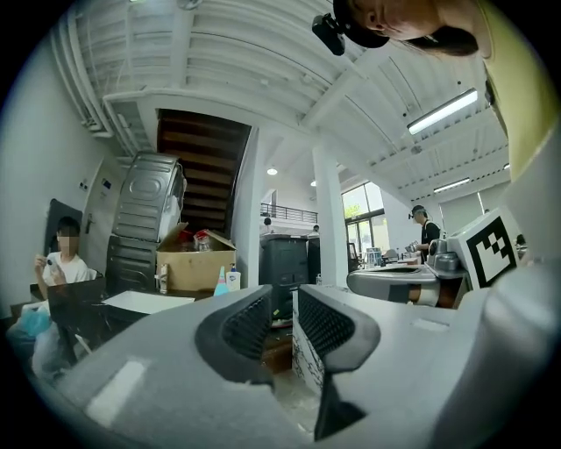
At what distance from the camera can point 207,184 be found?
2088 mm

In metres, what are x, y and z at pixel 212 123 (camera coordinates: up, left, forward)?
(1.333, 0.939, 1.404)

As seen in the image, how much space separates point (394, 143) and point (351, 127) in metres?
0.988

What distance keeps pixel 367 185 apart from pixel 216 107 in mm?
7140

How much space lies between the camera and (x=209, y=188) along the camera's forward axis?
6.911ft

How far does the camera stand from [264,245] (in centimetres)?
145.2

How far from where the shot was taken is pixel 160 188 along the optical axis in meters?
0.909

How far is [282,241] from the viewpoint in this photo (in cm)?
142.6

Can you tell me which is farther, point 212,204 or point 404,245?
point 404,245

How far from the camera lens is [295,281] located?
1.376 meters

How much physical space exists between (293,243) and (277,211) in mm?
4960

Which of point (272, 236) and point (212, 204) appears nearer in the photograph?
point (272, 236)

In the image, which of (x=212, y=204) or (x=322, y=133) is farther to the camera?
(x=212, y=204)

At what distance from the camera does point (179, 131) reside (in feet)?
4.495

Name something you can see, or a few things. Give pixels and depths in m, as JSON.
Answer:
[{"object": "spray bottle", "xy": [221, 282], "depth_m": 0.520}]

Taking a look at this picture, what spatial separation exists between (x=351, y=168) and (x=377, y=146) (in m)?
0.649

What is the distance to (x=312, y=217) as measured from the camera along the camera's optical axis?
6.887 meters

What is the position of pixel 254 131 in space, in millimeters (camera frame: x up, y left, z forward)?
(1321, 408, 1686)
